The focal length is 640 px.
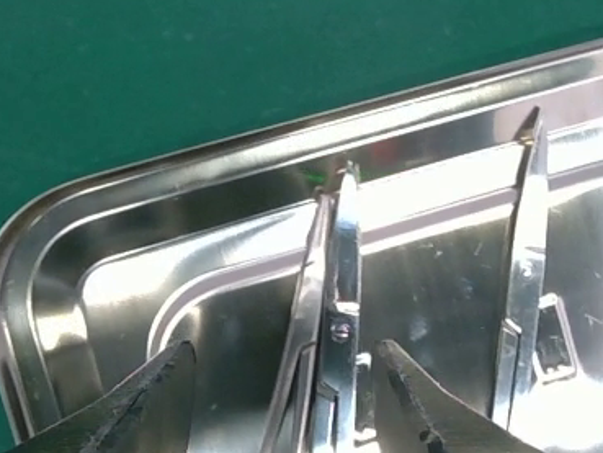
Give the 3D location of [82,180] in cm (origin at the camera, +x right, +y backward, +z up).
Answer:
(-6.1, -18.0, 1.3)

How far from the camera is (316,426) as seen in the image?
18.4 cm

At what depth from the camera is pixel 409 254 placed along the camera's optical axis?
0.188m

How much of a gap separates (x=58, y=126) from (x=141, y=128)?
0.077 ft

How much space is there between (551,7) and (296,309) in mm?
121

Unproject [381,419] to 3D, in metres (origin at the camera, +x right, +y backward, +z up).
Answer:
(0.017, -0.130, -0.040)

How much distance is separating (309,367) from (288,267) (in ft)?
0.098

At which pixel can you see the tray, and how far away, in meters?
(31, 314), 0.179 meters

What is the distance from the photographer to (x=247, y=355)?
0.185 m

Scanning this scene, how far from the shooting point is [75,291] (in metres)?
0.182

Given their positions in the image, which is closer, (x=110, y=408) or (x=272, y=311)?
(x=110, y=408)

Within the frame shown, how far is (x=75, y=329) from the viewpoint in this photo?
0.181 meters

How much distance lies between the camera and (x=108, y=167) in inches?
7.28

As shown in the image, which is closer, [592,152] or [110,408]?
[110,408]

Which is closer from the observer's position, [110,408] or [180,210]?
[110,408]

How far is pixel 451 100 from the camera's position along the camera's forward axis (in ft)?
0.620

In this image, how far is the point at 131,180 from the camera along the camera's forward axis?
182 millimetres

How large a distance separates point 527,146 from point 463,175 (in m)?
0.022
